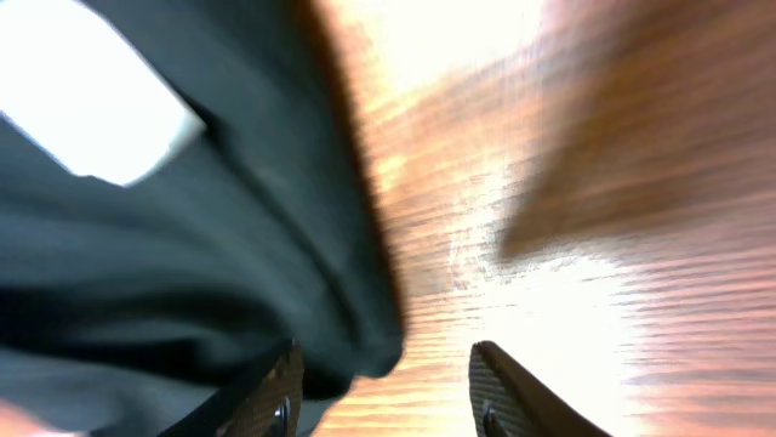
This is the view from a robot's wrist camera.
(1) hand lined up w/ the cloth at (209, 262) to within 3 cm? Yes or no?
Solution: No.
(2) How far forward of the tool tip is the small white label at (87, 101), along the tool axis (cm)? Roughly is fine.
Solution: About 3 cm along the axis.
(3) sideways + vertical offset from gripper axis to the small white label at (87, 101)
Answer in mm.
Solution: The gripper should go 79 mm to the left and 56 mm up.
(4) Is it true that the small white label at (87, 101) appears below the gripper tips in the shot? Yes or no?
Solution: No.
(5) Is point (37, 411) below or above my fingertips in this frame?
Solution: In the frame, point (37, 411) is below the fingertips.
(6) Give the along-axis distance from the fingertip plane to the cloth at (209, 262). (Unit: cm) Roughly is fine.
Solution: 4 cm or so.
